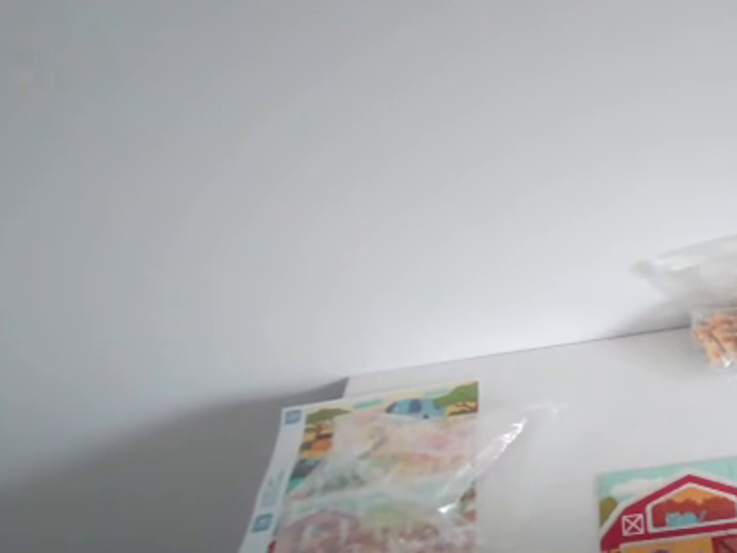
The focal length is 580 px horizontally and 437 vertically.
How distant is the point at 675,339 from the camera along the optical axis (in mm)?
498

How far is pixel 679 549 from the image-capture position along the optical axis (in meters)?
0.352

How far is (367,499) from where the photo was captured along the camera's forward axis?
0.464 m

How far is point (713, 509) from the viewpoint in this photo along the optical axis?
36.0 cm

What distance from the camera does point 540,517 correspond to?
42.9cm
